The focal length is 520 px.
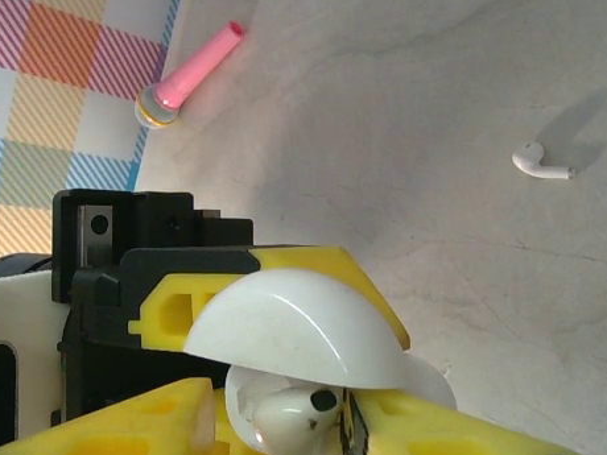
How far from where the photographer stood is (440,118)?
348 millimetres

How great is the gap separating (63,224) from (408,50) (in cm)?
29.3

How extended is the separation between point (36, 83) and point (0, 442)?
2.060ft

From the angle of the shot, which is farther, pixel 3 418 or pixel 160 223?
pixel 160 223

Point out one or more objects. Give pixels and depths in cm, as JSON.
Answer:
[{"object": "small white glossy earbud", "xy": [531, 158], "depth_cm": 29.2}]

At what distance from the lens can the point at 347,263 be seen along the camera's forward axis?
0.134 metres

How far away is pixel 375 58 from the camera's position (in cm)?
39.6

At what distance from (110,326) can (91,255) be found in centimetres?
3.1

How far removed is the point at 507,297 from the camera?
304 mm

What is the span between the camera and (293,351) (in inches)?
3.34

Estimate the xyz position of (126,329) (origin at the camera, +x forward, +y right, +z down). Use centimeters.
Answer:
(13.2, -4.6, 2.6)

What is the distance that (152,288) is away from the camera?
0.424 feet

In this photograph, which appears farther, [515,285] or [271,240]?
[271,240]

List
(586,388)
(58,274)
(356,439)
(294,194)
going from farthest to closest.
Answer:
(294,194) → (586,388) → (58,274) → (356,439)

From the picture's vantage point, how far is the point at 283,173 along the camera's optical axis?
466 mm

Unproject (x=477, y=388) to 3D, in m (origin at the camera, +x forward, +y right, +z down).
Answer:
(0.313, 0.101, 0.094)

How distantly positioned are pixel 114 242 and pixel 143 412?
3.80 inches

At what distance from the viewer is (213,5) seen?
23.20 inches
